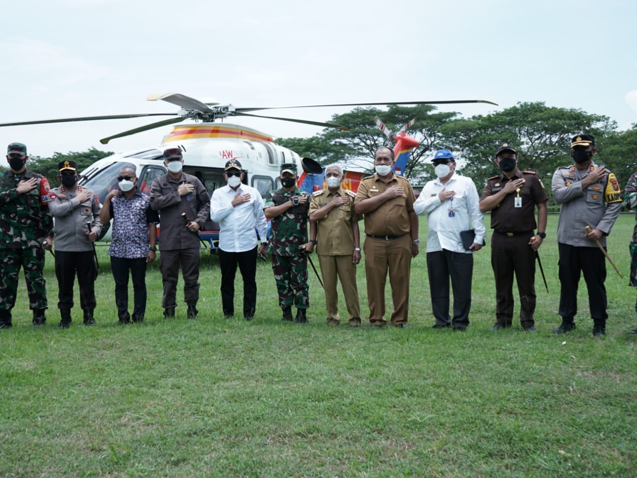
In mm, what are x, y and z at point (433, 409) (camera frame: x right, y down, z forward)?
(714, 1061, 3682)

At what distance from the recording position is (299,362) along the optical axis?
190 inches

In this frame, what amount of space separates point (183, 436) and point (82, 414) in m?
0.78

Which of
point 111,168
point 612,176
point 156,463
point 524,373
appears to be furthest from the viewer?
point 111,168

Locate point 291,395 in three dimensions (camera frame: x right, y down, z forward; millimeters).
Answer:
(-181, 1050, 3966)

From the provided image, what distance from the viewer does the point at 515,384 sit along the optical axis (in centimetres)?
415

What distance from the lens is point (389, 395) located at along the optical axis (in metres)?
3.95

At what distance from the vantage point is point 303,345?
5.42 metres

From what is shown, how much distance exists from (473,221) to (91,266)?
4.09 metres

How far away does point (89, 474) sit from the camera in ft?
9.53

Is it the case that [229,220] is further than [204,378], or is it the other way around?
[229,220]

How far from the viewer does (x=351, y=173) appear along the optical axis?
14.8m

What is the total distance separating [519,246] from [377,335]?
5.52 feet

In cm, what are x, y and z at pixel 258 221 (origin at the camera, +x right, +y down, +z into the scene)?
(-70, -20, 679)

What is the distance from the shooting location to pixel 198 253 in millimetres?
6603

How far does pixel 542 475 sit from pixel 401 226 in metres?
3.58

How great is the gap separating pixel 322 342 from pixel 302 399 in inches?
65.4

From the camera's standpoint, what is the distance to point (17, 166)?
6059 mm

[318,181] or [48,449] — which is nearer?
[48,449]

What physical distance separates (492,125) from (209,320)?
1708 inches

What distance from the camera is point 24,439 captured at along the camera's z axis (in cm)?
329

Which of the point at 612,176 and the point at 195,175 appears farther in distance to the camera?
the point at 195,175

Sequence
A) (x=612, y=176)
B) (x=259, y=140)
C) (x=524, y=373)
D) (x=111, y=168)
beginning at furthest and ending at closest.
(x=259, y=140), (x=111, y=168), (x=612, y=176), (x=524, y=373)
